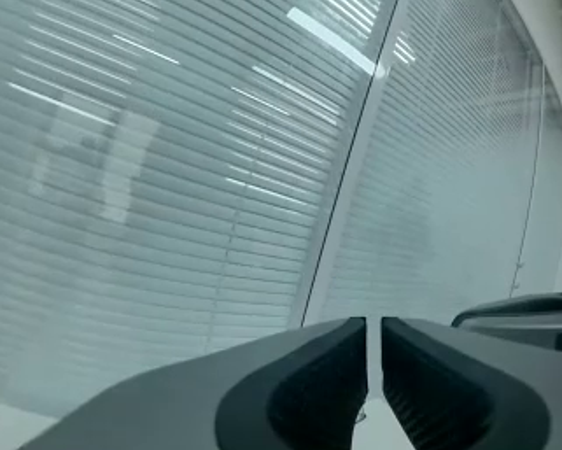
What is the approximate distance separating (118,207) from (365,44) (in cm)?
55.7

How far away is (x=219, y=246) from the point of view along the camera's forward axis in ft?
1.508

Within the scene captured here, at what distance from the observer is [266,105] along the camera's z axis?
441mm

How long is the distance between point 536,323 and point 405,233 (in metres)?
0.529

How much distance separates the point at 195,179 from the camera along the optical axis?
1.391 ft

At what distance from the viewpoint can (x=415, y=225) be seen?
61.2 cm

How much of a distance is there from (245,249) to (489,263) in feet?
2.926

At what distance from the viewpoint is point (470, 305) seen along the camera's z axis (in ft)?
2.575

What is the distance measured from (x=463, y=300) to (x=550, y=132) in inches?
47.91

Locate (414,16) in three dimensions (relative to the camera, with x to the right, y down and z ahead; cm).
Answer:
(31.2, -54.6, 49.9)

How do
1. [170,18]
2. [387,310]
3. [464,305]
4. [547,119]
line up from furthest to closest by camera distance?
[547,119] → [464,305] → [387,310] → [170,18]

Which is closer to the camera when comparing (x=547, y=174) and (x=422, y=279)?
(x=422, y=279)

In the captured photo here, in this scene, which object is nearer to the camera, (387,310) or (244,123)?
(244,123)

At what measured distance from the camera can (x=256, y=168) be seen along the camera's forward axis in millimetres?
458

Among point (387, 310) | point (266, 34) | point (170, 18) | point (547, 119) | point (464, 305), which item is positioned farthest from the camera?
point (547, 119)

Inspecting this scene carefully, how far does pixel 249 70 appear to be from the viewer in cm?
41.6

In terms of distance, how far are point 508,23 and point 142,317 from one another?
5.175 feet

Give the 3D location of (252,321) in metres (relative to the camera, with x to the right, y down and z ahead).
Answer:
(-0.057, 0.180, 0.508)

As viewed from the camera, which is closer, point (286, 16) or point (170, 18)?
point (170, 18)

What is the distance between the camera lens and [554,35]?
2.819ft

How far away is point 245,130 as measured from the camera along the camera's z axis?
0.437 m

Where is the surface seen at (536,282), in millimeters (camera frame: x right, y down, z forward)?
(1454, 407, 1083)

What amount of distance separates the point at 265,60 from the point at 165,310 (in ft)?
1.475
